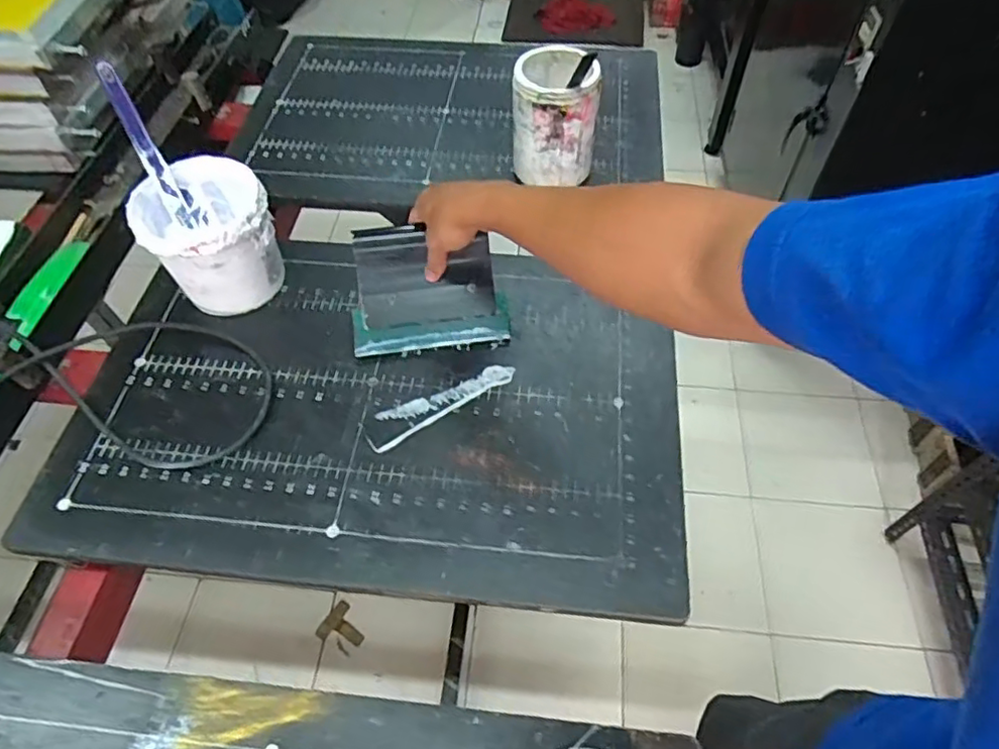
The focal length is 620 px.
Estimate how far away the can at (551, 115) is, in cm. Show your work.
Edges: (556, 45), (556, 186)
Physical span ~ 17.3 cm
Apparent span = 186 - 45 = 141 px
Depth = focal length * physical span / apparent span = 620 * 17.3 / 141 = 76.1 cm
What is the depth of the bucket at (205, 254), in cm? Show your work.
Edges: (207, 154), (207, 314)
Physical span ~ 17.1 cm
Apparent span = 314 - 154 = 160 px
Depth = focal length * physical span / apparent span = 620 * 17.1 / 160 = 66.3 cm
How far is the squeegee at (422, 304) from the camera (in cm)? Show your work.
Edges: (352, 317), (509, 317)
Physical span ~ 16.8 cm
Apparent span = 509 - 352 = 157 px
Depth = focal length * physical span / apparent span = 620 * 16.8 / 157 = 66.3 cm
